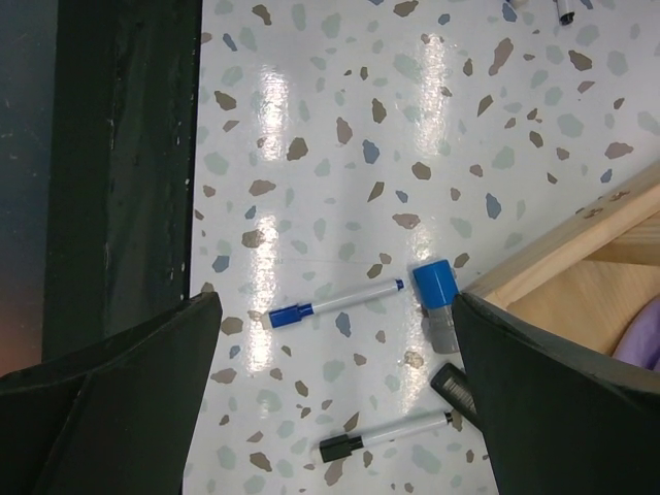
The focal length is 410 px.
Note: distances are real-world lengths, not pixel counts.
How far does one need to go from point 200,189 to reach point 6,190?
15.5cm

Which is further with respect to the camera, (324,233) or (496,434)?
(324,233)

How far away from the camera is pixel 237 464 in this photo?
0.32 meters

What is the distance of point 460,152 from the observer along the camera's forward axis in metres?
0.31

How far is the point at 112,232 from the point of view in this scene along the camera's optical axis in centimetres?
31.7

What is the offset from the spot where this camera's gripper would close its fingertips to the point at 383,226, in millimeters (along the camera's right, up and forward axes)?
(36, 39, 165)

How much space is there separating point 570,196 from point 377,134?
155 mm

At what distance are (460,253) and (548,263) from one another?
68 mm

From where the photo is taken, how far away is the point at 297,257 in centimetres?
31.7

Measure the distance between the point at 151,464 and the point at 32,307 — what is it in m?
0.30

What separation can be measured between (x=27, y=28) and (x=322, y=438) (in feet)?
1.31

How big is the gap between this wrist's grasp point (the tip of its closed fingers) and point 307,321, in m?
0.17

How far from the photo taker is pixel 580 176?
0.31 m

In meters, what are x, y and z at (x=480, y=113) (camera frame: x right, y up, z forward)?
(0.109, 0.107, 0.310)

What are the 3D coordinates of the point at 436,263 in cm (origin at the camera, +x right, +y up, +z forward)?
(7.0, -0.7, 28.9)

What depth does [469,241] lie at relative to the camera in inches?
12.28

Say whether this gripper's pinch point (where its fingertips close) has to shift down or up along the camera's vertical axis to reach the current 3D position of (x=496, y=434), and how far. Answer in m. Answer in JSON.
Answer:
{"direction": "down", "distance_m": 0.031}

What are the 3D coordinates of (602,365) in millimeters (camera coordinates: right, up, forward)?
(53, -22, 80)

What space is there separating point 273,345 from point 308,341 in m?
0.03

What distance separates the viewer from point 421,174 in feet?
1.02

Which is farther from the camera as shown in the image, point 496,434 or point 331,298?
point 331,298

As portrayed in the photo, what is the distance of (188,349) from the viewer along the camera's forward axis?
119mm

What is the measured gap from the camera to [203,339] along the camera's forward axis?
132mm

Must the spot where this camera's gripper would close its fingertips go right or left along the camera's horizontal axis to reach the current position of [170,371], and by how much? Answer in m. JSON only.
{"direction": "left", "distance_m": 0.043}
